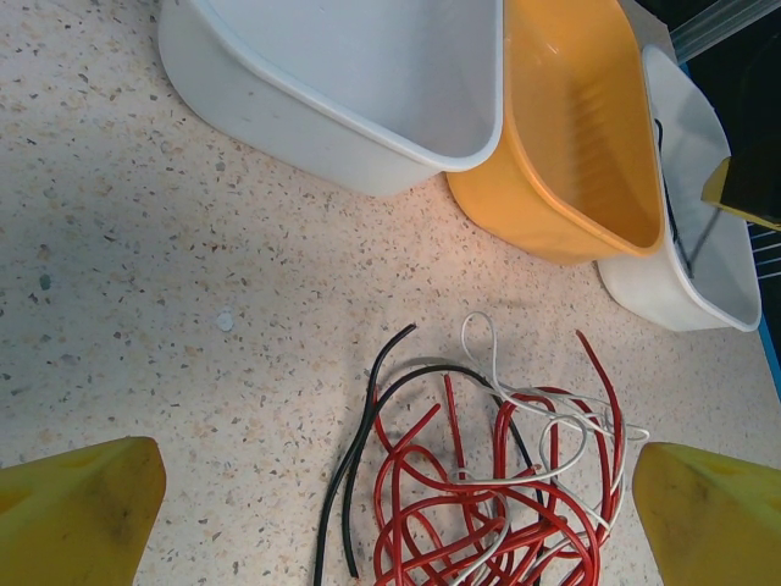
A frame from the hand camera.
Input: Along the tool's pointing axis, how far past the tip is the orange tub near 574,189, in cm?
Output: Around 31.3 cm
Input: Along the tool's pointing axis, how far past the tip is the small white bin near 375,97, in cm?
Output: Around 23.4 cm
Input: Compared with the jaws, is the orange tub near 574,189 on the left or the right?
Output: Right
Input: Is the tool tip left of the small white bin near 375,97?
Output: No
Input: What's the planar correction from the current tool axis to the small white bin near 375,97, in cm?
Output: 1.5 cm to the left, then 4.8 cm up
